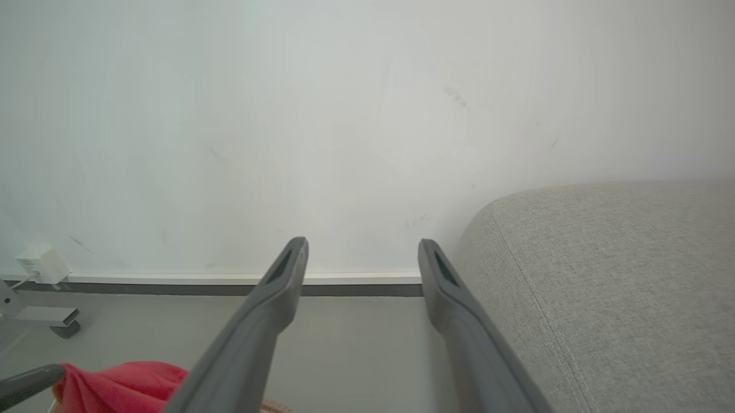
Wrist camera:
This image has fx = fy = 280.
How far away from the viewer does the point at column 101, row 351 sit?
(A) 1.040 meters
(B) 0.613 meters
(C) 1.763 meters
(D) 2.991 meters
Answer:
B
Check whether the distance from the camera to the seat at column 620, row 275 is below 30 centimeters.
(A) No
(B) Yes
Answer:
B
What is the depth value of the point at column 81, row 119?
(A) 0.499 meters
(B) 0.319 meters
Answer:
A
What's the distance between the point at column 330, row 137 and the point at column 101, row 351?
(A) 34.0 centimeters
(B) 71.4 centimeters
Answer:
B
